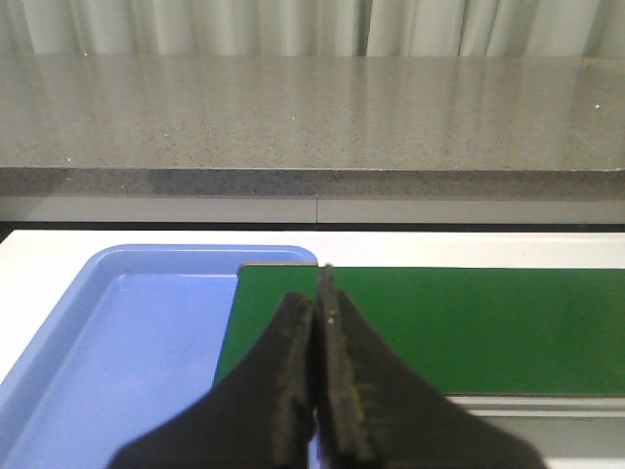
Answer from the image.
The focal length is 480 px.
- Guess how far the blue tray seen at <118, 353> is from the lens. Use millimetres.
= 458
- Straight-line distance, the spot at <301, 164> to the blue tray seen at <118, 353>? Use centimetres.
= 29.8
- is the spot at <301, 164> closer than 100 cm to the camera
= Yes
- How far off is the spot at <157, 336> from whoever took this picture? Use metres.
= 0.477
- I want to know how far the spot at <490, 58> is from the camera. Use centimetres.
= 107.0
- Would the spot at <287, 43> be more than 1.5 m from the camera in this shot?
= No
